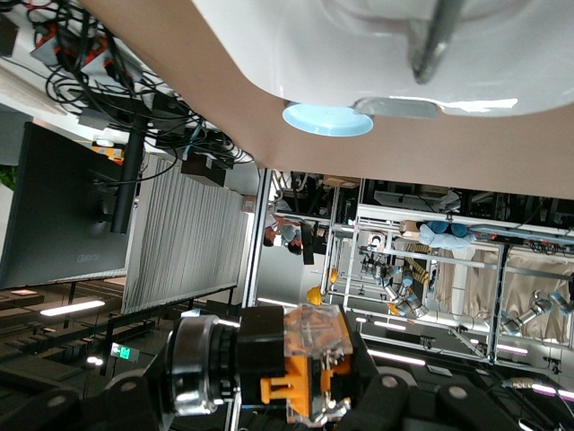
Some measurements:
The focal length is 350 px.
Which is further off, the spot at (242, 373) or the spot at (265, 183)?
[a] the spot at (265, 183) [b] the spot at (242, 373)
[a]

